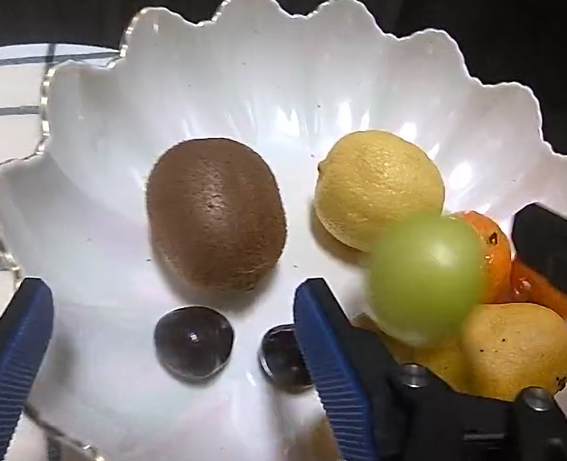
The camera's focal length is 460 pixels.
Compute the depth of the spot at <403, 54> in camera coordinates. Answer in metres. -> Looks like 0.259 metres.
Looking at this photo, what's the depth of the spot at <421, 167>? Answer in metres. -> Estimated at 0.194 metres.
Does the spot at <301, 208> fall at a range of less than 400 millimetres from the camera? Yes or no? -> Yes
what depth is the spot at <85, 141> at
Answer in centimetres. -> That's 17.6 centimetres.
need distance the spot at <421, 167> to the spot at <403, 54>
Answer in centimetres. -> I get 10.2 centimetres.
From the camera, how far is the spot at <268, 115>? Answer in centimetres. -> Approximately 25.2 centimetres.
